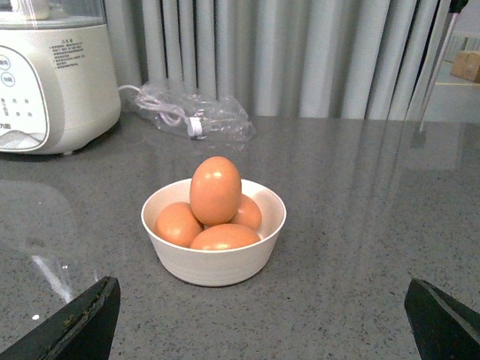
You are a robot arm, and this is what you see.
### Within 2.6 centimetres, is the end effector aimed at the egg @ (x=216, y=180)? Format: JSON
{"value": false}

### In the approach direction, what's the distance between the fingertips and the white bowl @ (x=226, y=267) in centimetres? Format: JSON
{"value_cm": 12.6}

### How much does the wrist need to advance for the fingertips to be even with the egg @ (x=216, y=180) in centimetres? Format: JSON
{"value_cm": 17.4}

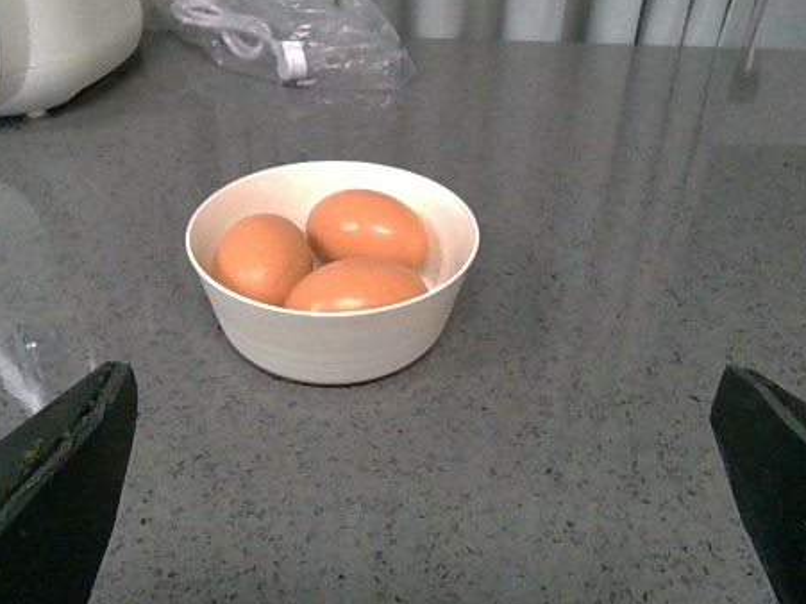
### Within 4.3 centimetres, is the end effector aimed at the egg @ (x=356, y=222)? Format: JSON
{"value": false}

### In the approach direction, what's the distance between the fingertips and the egg @ (x=356, y=222) in centimetres? Format: JSON
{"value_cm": 19.4}

### How much does the wrist need to advance for the fingertips to be even with the white bowl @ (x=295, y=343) in centimetres? Format: JSON
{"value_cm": 12.5}

